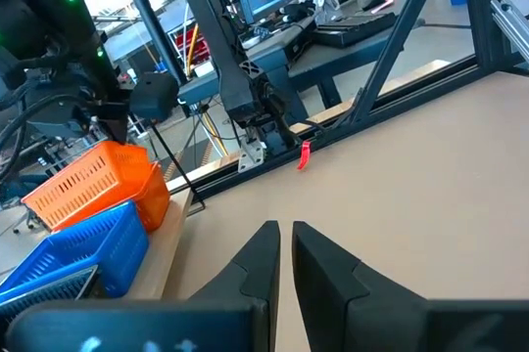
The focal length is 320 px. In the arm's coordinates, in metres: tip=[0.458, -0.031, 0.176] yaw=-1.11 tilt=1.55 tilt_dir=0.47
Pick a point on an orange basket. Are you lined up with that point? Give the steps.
Orange basket: at (113, 176)
Going straight down, the gripper lands: below the picture
Gap right in the picture: about -0.213 m
Gap up in the picture: about 0.284 m
Picture right, in the arm's axes = (cos(yaw), sin(yaw)) = (cos(-1.11), sin(-1.11)) = (0.445, -0.896)
Picture up, in the arm's axes = (-sin(yaw), cos(yaw)) = (0.896, 0.445)
Move = gap right * picture right + gap up * picture up = -0.213 * (0.445, -0.896) + 0.284 * (0.896, 0.445) = (0.160, 0.317) m
New position = tip + move = (0.458, -0.031) + (0.160, 0.317) = (0.618, 0.286) m
Distance to move = sqrt(0.160^2 + 0.317^2) = 0.355 m
Lined up (within 0.02 m)? 0.355 >= 0.02, so no
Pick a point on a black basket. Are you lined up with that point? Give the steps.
Black basket: at (68, 286)
Going straight down, the gripper lands: below the picture
Gap right in the picture: about -0.225 m
Gap up in the picture: about 0.138 m
Picture right, in the arm's axes = (cos(yaw), sin(yaw)) = (cos(-1.11), sin(-1.11)) = (0.445, -0.896)
Picture up, in the arm's axes = (-sin(yaw), cos(yaw)) = (0.896, 0.445)
Move = gap right * picture right + gap up * picture up = -0.225 * (0.445, -0.896) + 0.138 * (0.896, 0.445) = (0.024, 0.263) m
New position = tip + move = (0.458, -0.031) + (0.024, 0.263) = (0.482, 0.232) m
Distance to move = sqrt(0.024^2 + 0.263^2) = 0.264 m
Lined up (within 0.02 m)? 0.264 >= 0.02, so no
